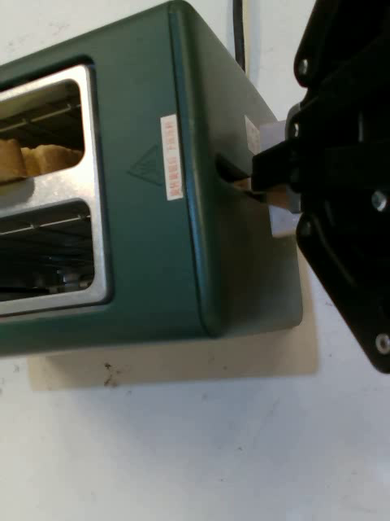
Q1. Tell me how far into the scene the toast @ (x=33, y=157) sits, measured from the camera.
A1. ~20.1 centimeters

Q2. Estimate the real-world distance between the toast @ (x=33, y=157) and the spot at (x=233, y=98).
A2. ~9.0 centimeters

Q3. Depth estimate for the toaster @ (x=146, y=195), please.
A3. ~18.1 centimeters

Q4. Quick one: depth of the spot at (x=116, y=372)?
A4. ~36.6 centimeters

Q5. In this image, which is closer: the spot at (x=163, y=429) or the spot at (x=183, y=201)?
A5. the spot at (x=183, y=201)

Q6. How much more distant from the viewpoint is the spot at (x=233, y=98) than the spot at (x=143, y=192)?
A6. ~3.8 centimeters

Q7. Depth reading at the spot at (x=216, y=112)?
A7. ~19.2 centimeters

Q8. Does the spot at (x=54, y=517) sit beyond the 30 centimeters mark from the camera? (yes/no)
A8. yes

